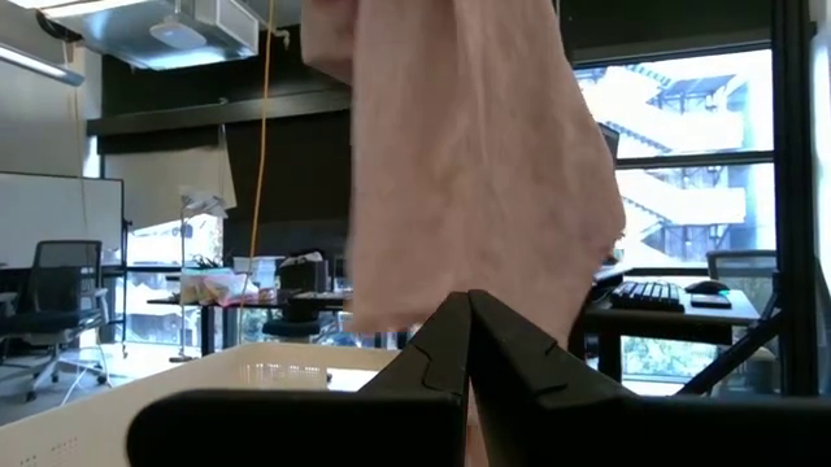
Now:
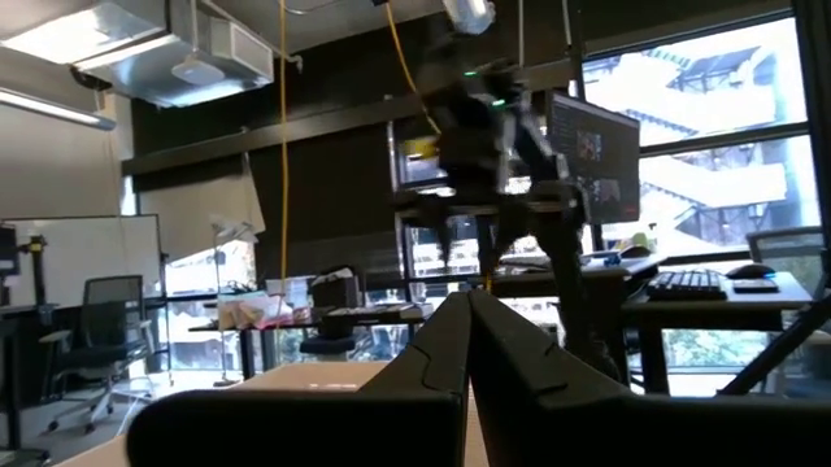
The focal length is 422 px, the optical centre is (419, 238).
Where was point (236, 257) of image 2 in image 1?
[204, 231]
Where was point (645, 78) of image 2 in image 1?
[628, 92]
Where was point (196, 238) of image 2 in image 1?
[163, 208]
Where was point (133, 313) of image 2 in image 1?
[88, 280]
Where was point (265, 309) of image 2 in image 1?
[230, 286]
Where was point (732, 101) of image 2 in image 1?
[706, 124]
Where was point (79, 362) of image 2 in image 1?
[24, 327]
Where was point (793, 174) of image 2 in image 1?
[753, 199]
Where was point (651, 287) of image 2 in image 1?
[614, 295]
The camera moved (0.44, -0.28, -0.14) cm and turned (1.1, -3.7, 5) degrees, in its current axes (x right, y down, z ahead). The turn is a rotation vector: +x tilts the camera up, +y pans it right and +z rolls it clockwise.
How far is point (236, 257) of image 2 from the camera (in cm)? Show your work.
In image 1: (204, 231)
Lens distortion: small
Corrected for the turn = (204, 231) rotated by (-1.1, 3.7, -5) degrees = (238, 256)
Parallax in x = 238 − 236 = 2 px, too small to triangulate
Depth ≈ 365.5 cm
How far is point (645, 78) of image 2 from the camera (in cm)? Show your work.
In image 1: (628, 92)
Lens distortion: small
Corrected for the turn = (628, 92) rotated by (-1.1, 3.7, -5) degrees = (648, 77)
Parallax in x = 648 − 645 = 3 px, too small to triangulate
Depth ≈ 308.3 cm
